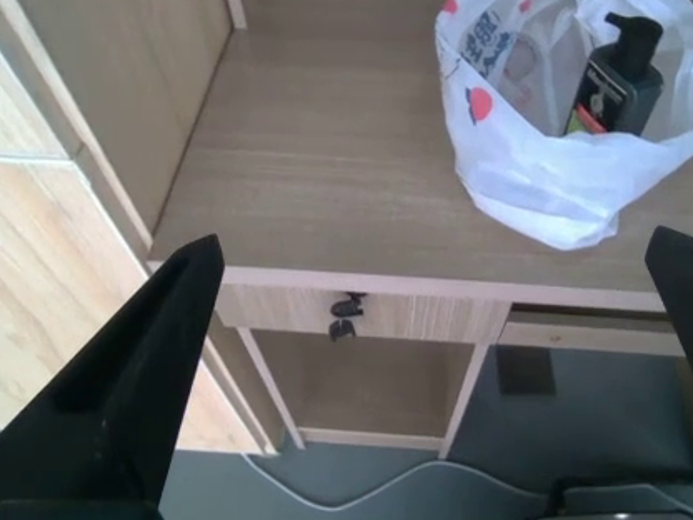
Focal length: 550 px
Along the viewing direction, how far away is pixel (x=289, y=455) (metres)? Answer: 1.069m.
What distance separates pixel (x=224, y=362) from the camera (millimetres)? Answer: 702mm.
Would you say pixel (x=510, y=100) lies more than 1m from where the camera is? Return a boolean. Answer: False
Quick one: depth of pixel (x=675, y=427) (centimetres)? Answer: 105.3cm.
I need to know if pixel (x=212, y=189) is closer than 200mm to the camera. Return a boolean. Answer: False
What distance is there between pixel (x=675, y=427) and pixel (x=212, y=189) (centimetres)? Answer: 103.9cm.
